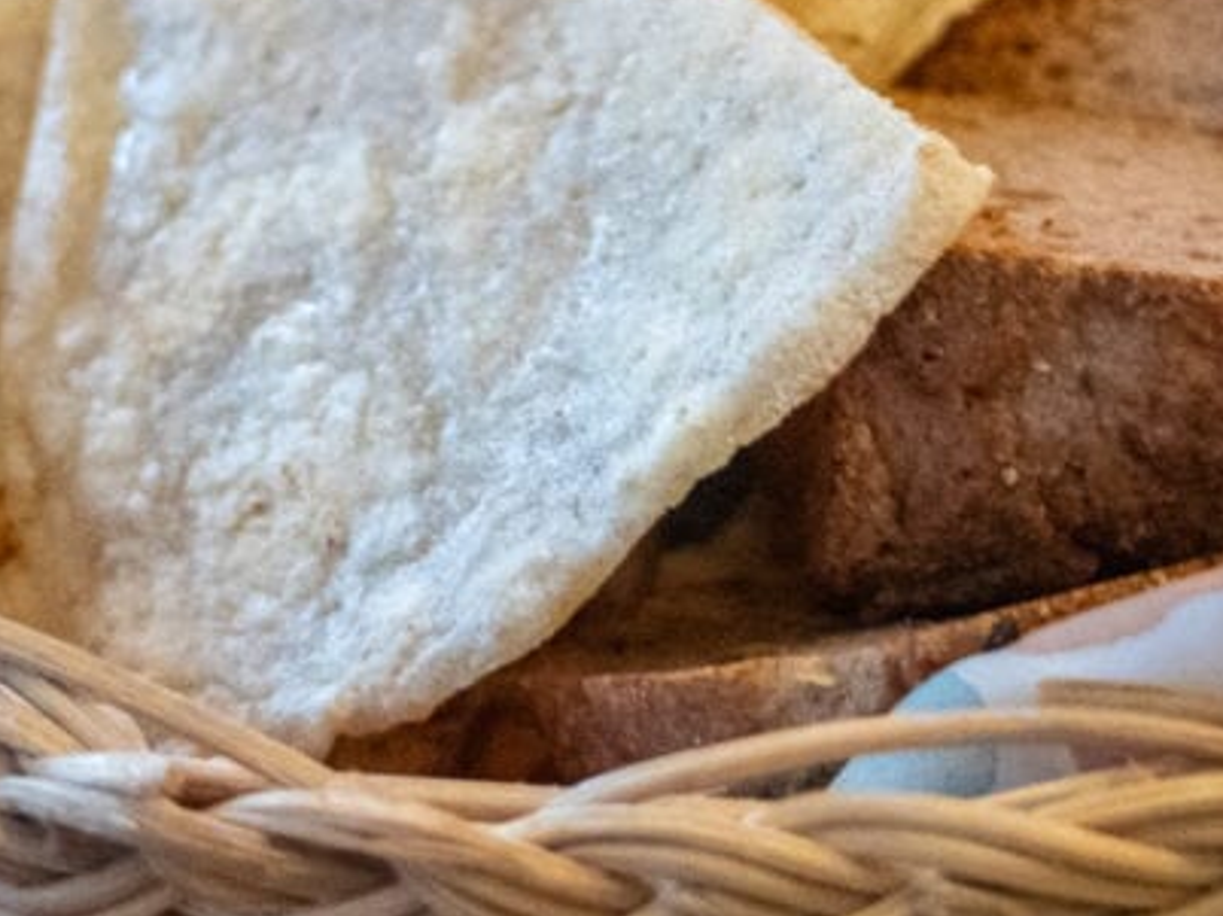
Looking at this photo, what's the depth of the flatbread slice at x=403, y=223, in metres? Answer in JSON.
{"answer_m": 0.369}

How far into the scene is the bread basket at x=387, y=893, counting from the camera, in metres? Answer in JSON.
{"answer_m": 0.291}

